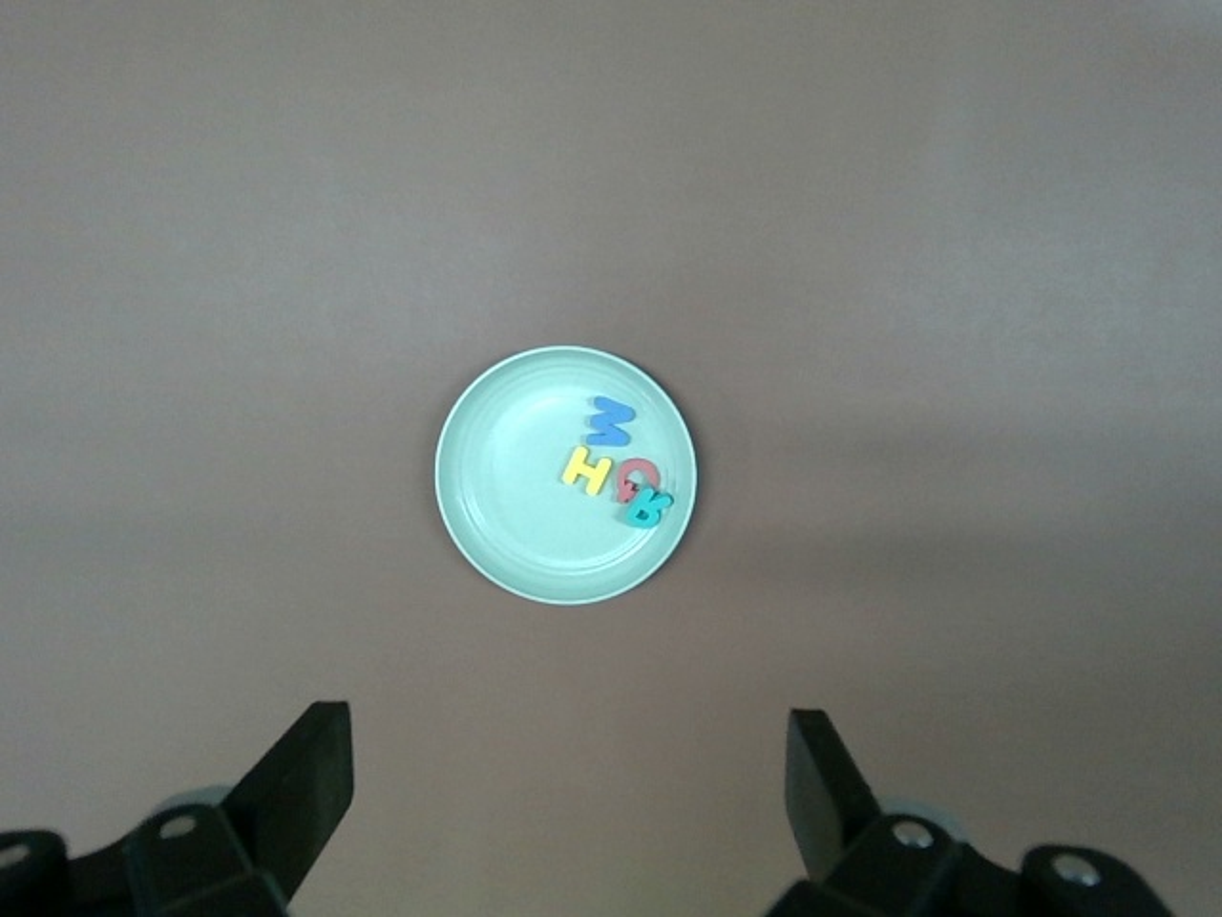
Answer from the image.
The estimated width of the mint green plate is 7.8 in.
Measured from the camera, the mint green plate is 23.3 in away.
